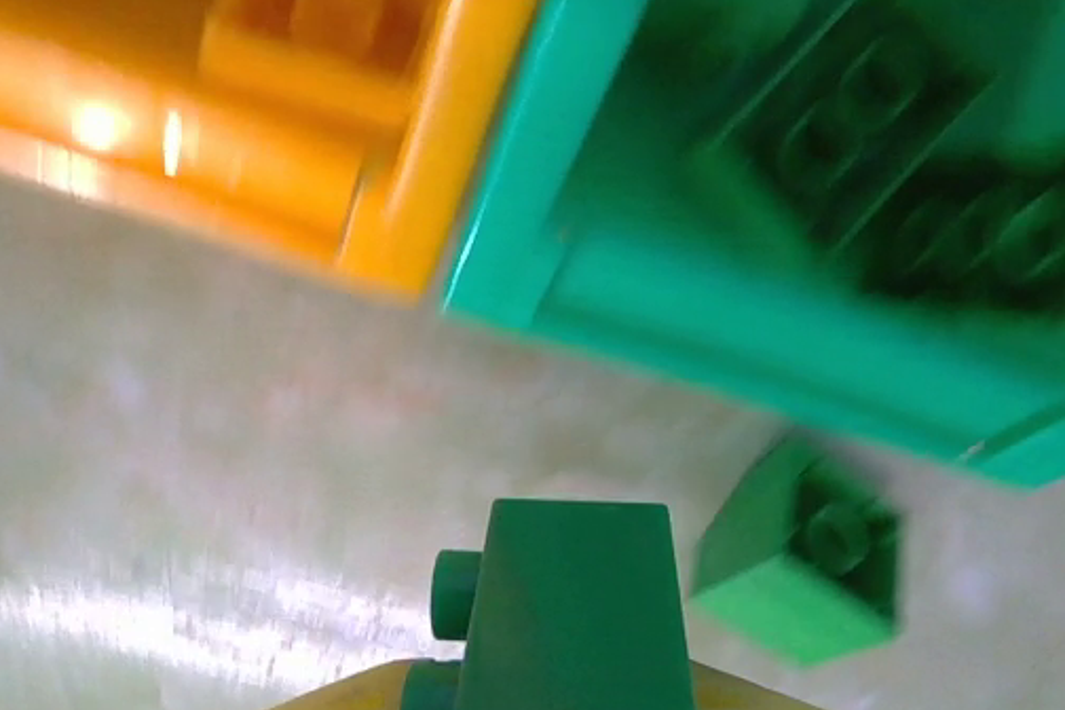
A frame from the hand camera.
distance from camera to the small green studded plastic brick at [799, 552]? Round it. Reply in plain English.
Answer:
It's 0.17 m away.
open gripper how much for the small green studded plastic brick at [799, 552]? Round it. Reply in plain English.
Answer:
About 0.04 m, judging by the image.
